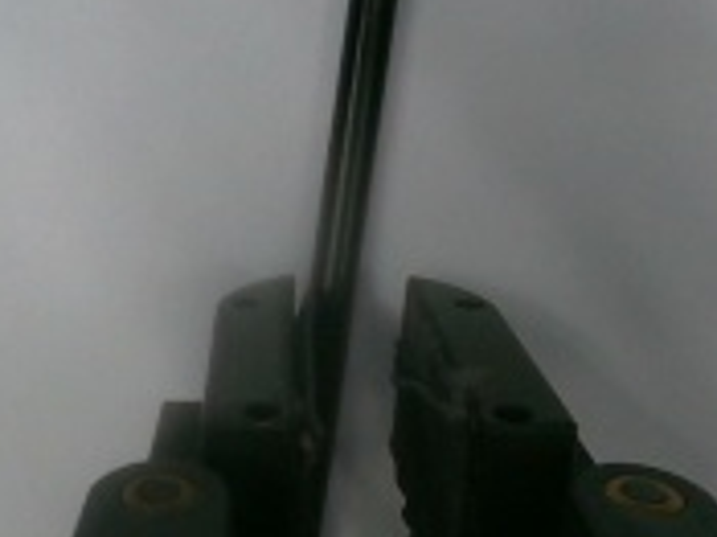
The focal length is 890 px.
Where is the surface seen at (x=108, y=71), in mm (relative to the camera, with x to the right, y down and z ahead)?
(-31, -24, 109)

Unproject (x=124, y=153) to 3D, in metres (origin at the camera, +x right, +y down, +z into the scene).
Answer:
(-0.029, -0.014, 0.110)

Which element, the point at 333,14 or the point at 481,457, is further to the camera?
the point at 333,14

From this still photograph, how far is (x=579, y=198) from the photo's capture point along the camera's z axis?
116mm

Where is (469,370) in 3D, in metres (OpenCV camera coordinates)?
(0.009, 0.009, 0.079)

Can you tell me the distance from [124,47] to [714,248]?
0.078m

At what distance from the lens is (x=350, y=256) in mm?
108

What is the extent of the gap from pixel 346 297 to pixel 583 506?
0.135 feet

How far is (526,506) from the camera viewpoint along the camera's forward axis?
7.2 cm

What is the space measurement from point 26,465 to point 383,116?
0.208 ft

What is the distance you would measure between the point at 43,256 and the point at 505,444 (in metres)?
0.066

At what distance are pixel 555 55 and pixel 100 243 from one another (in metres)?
0.061

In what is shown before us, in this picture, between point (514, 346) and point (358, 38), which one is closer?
point (514, 346)

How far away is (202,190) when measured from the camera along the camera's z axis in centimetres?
11.1

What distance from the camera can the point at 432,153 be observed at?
11.4 centimetres

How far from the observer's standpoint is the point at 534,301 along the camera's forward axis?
11.6 cm

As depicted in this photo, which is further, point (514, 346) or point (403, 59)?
point (403, 59)

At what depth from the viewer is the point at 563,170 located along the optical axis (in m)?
0.116

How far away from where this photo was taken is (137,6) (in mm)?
109

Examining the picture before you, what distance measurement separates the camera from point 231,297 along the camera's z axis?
106 millimetres
